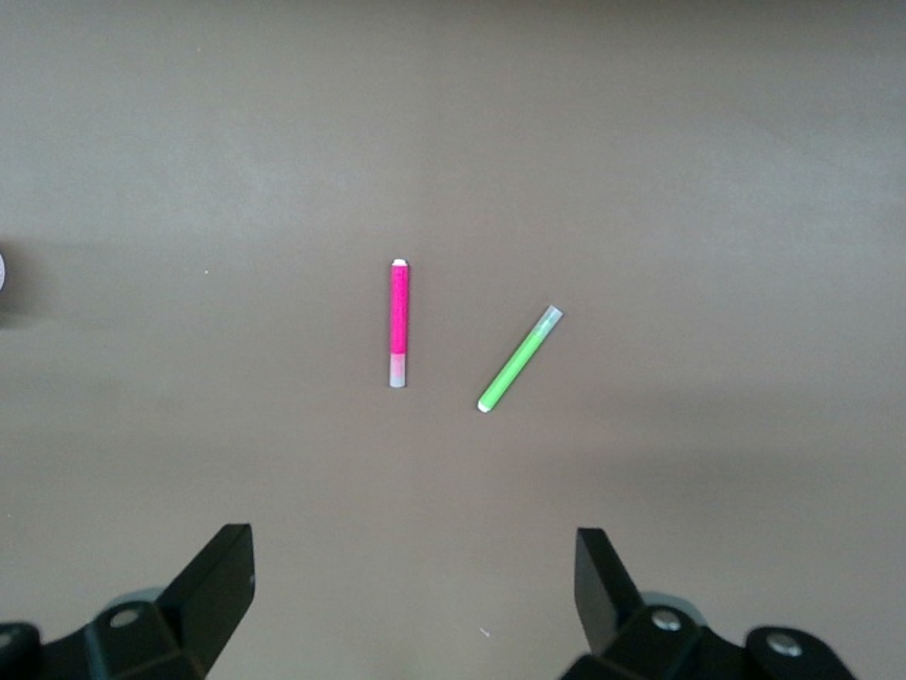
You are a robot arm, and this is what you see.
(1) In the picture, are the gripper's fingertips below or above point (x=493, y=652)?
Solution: above
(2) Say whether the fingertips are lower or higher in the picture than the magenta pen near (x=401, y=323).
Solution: lower
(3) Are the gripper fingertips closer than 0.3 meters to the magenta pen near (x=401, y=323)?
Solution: no
